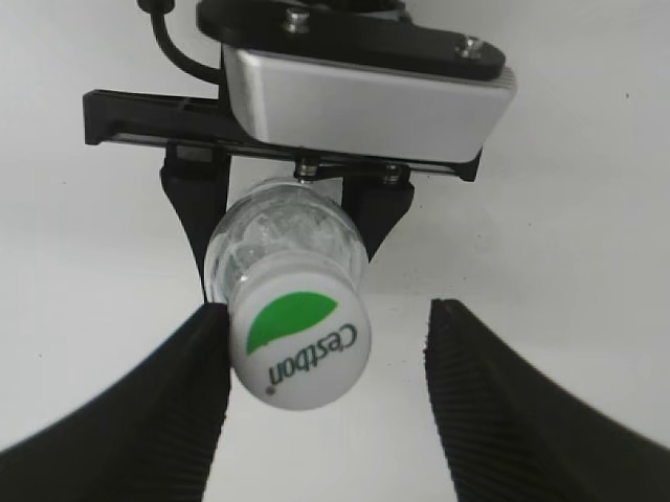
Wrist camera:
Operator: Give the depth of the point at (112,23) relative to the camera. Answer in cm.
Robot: 26.0 centimeters.
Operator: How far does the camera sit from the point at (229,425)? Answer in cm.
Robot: 29.8 centimeters.
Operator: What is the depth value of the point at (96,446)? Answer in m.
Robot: 0.066 meters.
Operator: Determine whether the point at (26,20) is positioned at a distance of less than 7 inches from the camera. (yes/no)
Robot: No.
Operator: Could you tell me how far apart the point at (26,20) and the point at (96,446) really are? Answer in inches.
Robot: 10.4 inches.
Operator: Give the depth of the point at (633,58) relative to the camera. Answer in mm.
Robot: 286 millimeters.
